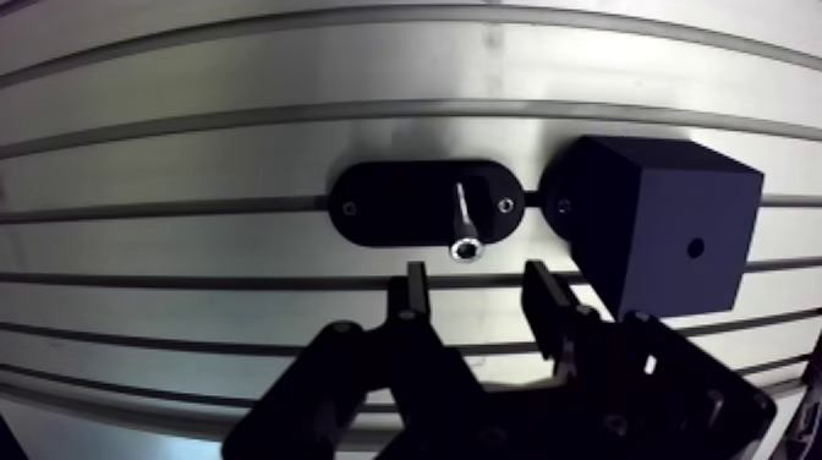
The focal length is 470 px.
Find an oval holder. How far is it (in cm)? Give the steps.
Position in the image: (381, 206)
Edges: (327, 209), (524, 209)
Span in the image = 524 − 327 = 197 px
Actual span ≈ 10.5 cm
Depth = focal length × actual span / span in the image = 470 × 10.5 / 197 = 25.1 cm
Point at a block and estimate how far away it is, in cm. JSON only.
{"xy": [661, 233], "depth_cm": 18.3}
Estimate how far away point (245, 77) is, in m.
0.23
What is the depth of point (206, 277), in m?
0.28
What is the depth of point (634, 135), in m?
0.24
